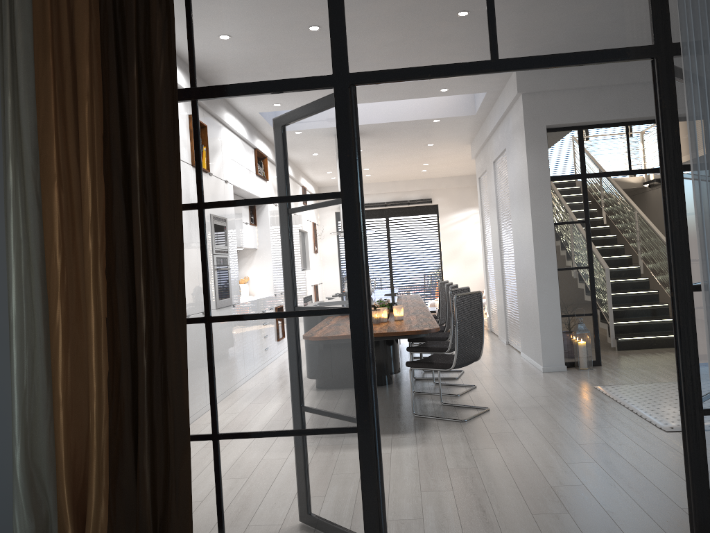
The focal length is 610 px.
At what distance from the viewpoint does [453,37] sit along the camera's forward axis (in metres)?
2.71

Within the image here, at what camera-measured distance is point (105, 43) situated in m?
2.52

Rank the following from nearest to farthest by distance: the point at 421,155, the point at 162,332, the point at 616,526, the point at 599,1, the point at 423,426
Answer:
the point at 162,332 → the point at 599,1 → the point at 616,526 → the point at 423,426 → the point at 421,155

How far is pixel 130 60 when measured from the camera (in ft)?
8.02

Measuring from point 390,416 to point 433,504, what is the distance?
6.50ft

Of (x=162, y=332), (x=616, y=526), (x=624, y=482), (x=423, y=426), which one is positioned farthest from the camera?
(x=423, y=426)

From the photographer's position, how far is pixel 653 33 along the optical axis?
264 centimetres

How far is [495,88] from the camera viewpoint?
7514 millimetres

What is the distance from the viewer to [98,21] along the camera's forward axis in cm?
255

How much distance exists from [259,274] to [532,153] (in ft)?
15.9

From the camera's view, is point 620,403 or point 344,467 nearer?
point 344,467

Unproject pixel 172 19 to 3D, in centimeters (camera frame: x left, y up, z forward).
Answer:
(72, 91, 243)

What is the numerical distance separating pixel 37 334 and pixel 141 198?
717 millimetres

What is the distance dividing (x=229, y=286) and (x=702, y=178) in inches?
78.5

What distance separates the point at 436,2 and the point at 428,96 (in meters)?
5.03

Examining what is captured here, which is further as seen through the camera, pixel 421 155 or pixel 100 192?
pixel 421 155

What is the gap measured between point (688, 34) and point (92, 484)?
114 inches

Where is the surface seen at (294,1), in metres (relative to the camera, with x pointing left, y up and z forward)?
(0.27, 1.12, 2.77)

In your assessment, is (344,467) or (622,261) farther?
(622,261)

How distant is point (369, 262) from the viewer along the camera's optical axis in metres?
15.7

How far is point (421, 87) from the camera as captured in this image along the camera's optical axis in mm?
7261

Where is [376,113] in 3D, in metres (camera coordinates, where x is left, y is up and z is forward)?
(-0.31, 1.99, 8.93)

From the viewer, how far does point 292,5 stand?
2.77 metres
